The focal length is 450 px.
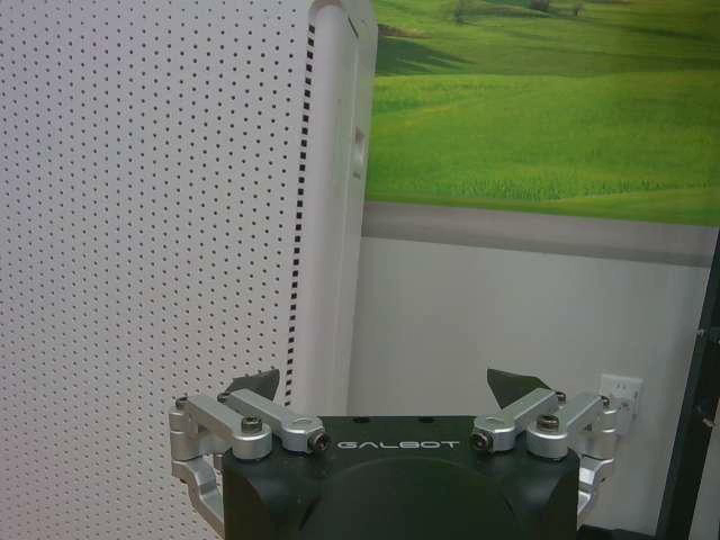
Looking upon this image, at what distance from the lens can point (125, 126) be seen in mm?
545

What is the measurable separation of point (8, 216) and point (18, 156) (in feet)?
0.271

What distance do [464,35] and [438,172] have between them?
0.963ft

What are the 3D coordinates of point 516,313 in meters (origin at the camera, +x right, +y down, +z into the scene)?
(0.353, 0.080, 1.008)

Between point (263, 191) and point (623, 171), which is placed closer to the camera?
point (263, 191)

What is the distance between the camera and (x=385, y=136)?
39.80 inches

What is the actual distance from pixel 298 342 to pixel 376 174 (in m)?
0.584

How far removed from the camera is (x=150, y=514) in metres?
0.619

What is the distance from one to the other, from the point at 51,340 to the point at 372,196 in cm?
68.4

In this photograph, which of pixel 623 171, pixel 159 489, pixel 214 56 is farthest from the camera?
pixel 623 171

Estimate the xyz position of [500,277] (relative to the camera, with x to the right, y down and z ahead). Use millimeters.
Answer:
(313, -2, 1004)

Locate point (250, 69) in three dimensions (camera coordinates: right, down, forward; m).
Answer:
(-0.128, -0.241, 0.507)

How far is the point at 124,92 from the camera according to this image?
54.0cm

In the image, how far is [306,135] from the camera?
0.512 m

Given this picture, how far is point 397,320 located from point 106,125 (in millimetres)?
721

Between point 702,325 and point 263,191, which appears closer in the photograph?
point 263,191

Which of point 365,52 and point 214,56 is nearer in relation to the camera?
point 214,56

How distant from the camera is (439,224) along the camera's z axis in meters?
1.015

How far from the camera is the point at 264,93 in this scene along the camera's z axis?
50.7 centimetres

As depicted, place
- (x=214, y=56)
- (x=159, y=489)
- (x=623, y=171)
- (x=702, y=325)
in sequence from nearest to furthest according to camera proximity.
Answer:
(x=214, y=56)
(x=159, y=489)
(x=702, y=325)
(x=623, y=171)

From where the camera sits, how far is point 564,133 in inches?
36.74

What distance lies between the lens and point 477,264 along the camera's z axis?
101.1 centimetres

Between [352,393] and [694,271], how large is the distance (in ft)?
2.641
